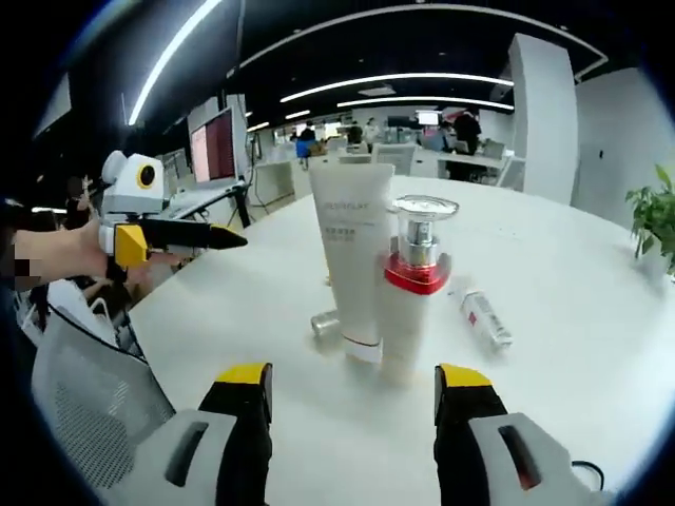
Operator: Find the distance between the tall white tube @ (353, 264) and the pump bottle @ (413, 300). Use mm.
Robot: Approximately 51 millimetres
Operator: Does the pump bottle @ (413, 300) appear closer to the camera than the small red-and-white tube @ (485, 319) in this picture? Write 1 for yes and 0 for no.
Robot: 1
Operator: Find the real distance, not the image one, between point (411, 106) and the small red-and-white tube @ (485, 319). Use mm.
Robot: Approximately 5894 millimetres
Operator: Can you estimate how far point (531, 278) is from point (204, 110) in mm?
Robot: Approximately 5018 millimetres
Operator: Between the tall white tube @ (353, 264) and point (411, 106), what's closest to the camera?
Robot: The tall white tube @ (353, 264)
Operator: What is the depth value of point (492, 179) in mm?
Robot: Approximately 2477 millimetres
